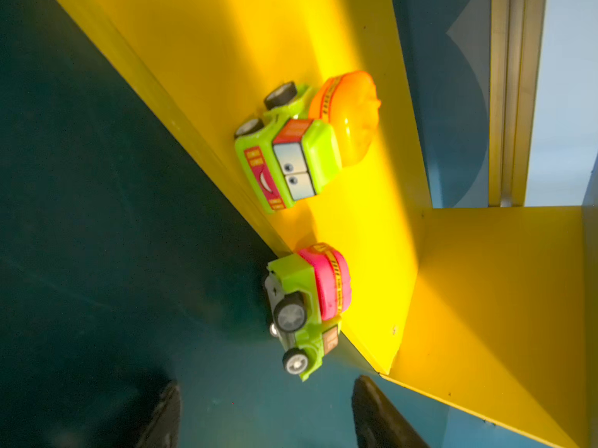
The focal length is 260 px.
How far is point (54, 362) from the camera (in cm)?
7.0
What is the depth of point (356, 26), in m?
0.149
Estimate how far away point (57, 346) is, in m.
0.070
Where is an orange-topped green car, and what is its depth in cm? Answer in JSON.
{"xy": [311, 136], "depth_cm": 7.6}
